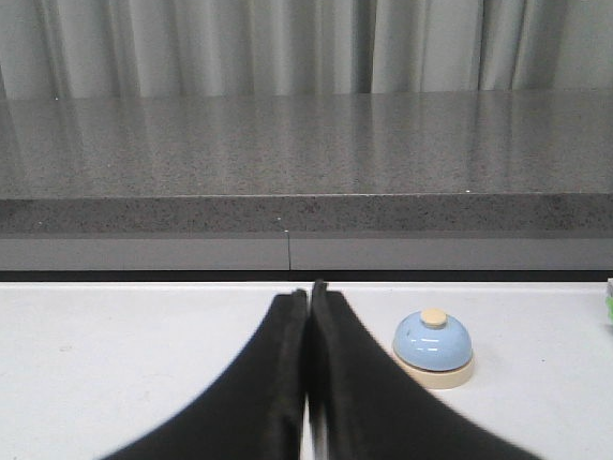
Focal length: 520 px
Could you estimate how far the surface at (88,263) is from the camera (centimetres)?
57.2 centimetres.
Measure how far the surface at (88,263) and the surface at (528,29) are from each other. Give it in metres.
0.900 metres.
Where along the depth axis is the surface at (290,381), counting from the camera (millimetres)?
84 millimetres.
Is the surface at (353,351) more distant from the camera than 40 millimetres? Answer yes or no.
Yes.
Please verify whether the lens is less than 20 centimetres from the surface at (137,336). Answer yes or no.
No.
